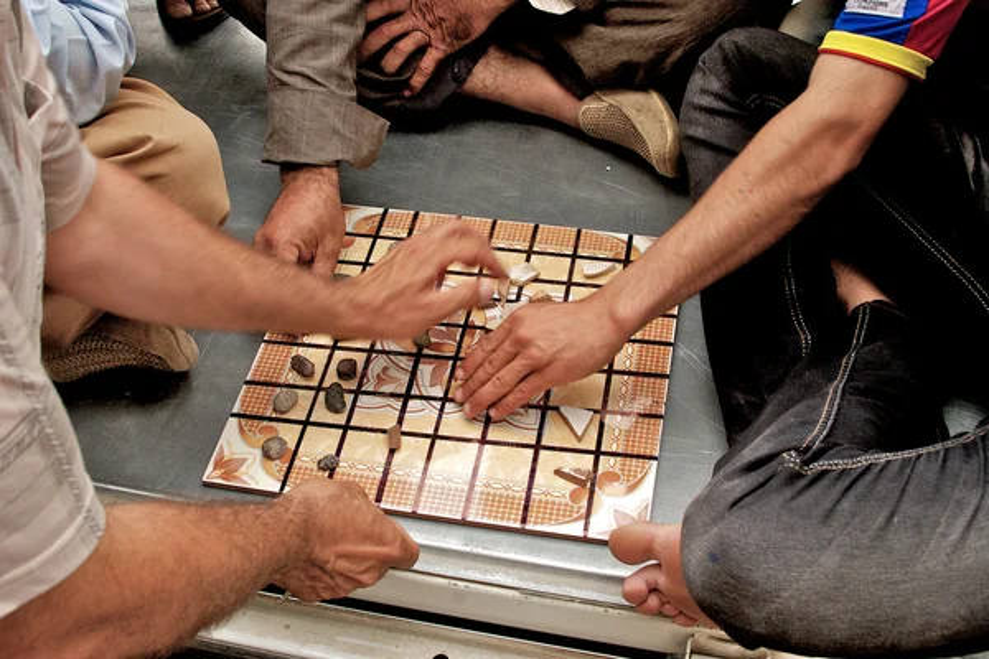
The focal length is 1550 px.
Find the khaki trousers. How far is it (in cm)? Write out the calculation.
Location: (150, 160)
Edges: (58, 348), (183, 107)
Span in the image = √((183 − 58)² + (348 − 107)²) = 271 px
Actual span ≈ 29.6 cm
Distance from the camera = focal length × actual span ÷ span in the image = 1550 × 29.6 ÷ 271 = 169.3 cm
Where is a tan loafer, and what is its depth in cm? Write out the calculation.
Location: (122, 350)
Edges: (42, 358), (195, 341)
Span in the image = √((195 − 42)² + (358 − 341)²) = 154 px
Actual span ≈ 16.7 cm
Distance from the camera = focal length × actual span ÷ span in the image = 1550 × 16.7 ÷ 154 = 168.1 cm
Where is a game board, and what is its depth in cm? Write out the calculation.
Location: (437, 422)
Edges: (233, 412), (665, 396)
Span in the image = √((665 − 233)² + (412 − 396)²) = 432 px
Actual span ≈ 45.7 cm
Distance from the camera = focal length × actual span ÷ span in the image = 1550 × 45.7 ÷ 432 = 164.0 cm
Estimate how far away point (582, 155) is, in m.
1.983
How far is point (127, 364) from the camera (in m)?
1.711
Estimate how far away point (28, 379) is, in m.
1.150
